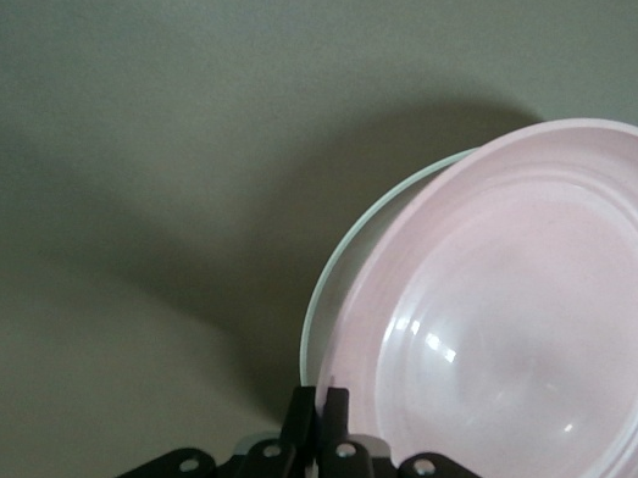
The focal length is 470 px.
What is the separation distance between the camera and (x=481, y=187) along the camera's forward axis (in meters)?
0.149

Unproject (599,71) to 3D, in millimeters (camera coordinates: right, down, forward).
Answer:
(126, -76, 206)

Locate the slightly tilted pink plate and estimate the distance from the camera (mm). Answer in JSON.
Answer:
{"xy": [542, 335], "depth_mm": 162}

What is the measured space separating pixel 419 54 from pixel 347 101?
3.6 centimetres

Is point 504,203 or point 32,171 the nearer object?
point 504,203

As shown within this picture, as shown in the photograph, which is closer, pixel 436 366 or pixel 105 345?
pixel 436 366

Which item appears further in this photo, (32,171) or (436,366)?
(32,171)

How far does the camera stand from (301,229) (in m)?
0.214

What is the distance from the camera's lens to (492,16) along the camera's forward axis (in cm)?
19.7

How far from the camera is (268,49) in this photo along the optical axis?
19.5 cm

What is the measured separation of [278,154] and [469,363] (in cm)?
11.5

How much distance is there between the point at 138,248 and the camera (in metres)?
0.211

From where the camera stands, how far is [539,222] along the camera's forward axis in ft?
0.514

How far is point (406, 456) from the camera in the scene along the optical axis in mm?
170

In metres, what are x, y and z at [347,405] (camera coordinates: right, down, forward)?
(0.009, 0.052, 0.147)

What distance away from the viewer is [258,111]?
200mm

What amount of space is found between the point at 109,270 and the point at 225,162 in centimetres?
7.0

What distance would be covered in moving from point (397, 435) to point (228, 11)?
175 mm
